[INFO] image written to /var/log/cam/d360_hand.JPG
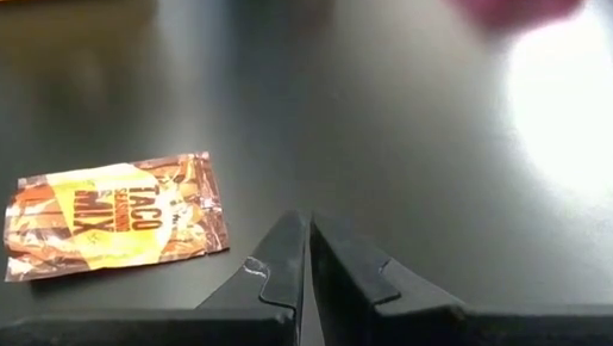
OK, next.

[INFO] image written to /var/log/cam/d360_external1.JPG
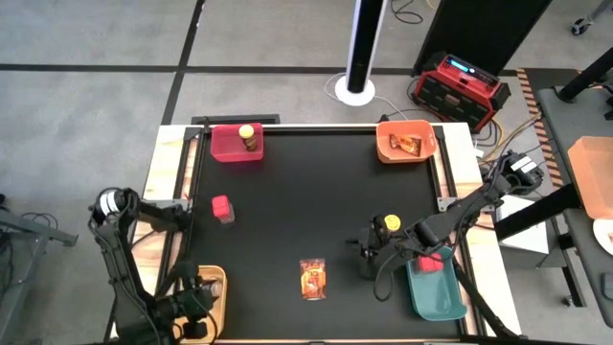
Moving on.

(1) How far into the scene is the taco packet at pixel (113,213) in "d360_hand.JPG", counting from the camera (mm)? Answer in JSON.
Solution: {"value_mm": 234}
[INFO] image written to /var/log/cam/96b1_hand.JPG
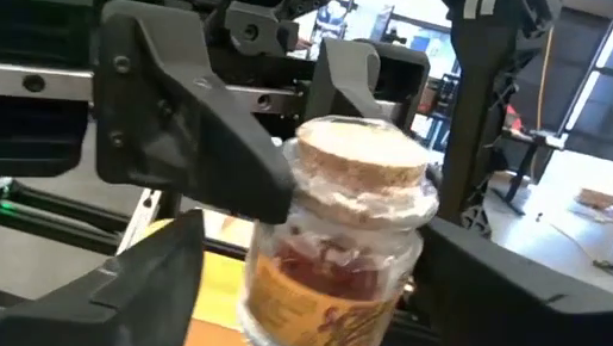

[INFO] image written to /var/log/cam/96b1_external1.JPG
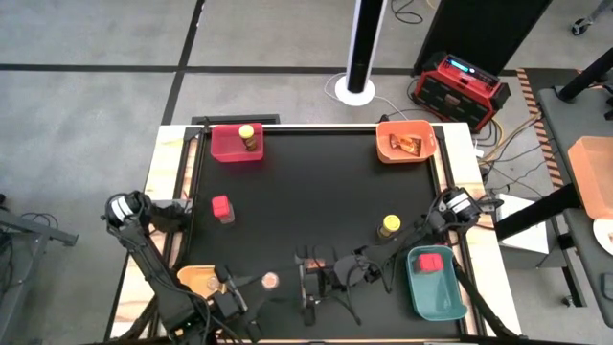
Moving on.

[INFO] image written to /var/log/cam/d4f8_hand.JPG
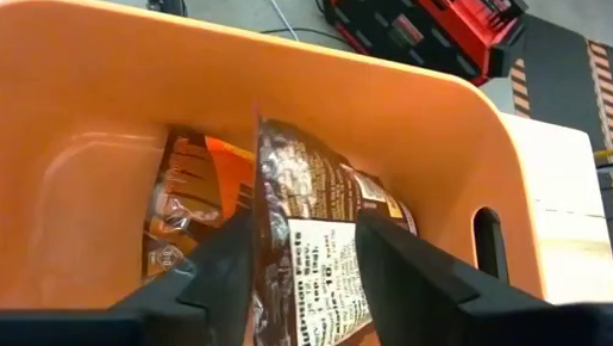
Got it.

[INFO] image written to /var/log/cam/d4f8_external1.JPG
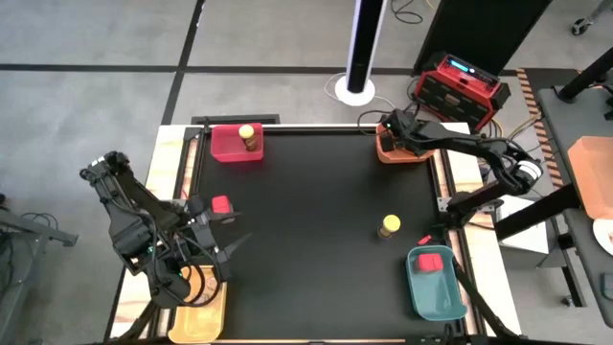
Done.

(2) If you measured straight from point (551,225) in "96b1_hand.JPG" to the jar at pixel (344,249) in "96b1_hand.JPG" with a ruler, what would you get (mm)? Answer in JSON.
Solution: {"value_mm": 4634}
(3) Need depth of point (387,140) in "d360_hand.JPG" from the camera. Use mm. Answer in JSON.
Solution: {"value_mm": 302}
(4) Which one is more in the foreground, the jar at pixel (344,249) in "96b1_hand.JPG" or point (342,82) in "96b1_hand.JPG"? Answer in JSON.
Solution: {"value": "jar at pixel (344,249) in \"96b1_hand.JPG\""}
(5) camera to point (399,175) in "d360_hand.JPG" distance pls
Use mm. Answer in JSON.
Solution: {"value_mm": 284}
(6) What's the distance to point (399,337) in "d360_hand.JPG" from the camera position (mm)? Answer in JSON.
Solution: {"value_mm": 54}
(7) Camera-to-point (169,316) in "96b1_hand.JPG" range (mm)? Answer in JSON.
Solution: {"value_mm": 76}
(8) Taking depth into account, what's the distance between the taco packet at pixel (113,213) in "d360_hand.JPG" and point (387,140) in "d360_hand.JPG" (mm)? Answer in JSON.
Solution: {"value_mm": 201}
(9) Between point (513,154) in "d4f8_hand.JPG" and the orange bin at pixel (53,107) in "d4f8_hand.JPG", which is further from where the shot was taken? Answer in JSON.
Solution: {"value": "point (513,154) in \"d4f8_hand.JPG\""}
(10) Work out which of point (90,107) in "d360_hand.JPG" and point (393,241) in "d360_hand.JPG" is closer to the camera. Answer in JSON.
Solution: {"value": "point (393,241) in \"d360_hand.JPG\""}
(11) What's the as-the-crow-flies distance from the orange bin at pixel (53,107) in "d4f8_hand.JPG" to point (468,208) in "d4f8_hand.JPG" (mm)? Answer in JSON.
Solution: {"value_mm": 182}
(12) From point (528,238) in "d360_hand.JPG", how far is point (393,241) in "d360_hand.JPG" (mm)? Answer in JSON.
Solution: {"value_mm": 89}
